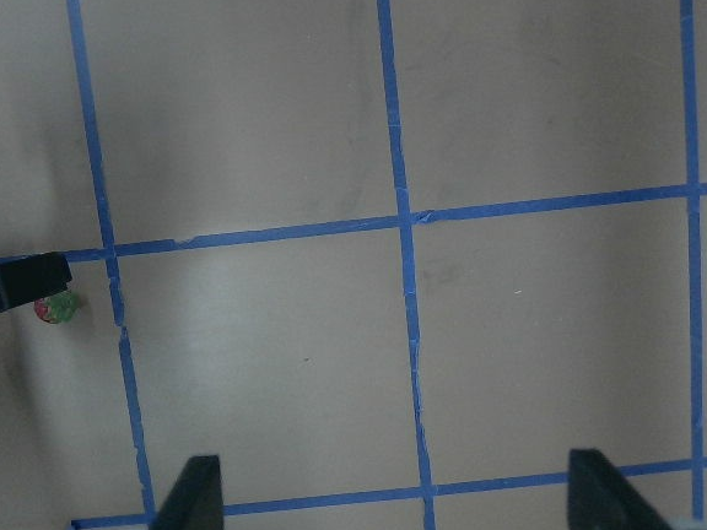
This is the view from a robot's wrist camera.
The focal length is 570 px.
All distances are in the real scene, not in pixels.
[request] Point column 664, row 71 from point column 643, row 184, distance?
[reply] 9.0 centimetres
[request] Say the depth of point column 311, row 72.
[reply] 45.1 centimetres
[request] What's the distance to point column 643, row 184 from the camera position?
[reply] 46.6 centimetres
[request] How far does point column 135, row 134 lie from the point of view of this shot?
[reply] 45.6 centimetres
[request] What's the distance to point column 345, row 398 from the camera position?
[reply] 48.8 centimetres
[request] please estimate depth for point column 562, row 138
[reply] 46.0 centimetres
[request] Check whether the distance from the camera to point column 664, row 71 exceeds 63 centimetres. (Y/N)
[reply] N
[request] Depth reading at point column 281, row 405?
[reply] 48.8 centimetres
